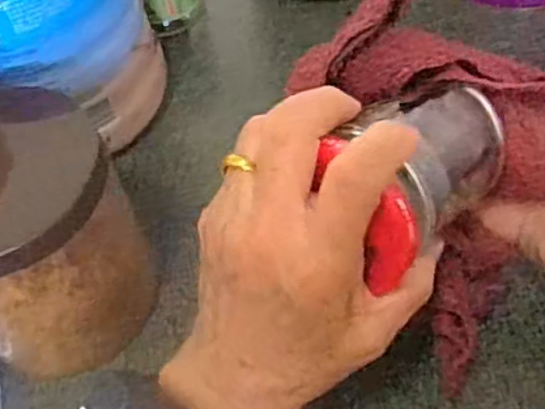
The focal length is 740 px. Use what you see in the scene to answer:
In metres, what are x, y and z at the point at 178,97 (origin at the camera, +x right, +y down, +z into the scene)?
(-0.065, -0.075, 0.513)

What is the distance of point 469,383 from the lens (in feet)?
1.23

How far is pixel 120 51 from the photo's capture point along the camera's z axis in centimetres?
44.1

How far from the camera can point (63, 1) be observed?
0.39 m

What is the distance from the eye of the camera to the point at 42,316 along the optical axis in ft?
1.18

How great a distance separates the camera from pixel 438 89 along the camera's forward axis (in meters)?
0.31

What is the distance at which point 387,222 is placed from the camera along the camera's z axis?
0.863ft

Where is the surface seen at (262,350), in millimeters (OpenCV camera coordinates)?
(-4, 54, 285)

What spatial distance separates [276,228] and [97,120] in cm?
21.5

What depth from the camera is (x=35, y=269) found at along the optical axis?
348 mm

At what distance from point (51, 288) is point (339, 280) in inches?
5.94

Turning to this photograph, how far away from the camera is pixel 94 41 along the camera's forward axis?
0.43 meters

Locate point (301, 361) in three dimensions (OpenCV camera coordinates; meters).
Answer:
(0.011, 0.057, 0.280)

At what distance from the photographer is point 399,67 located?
303 mm

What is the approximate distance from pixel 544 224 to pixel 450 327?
2.67 inches
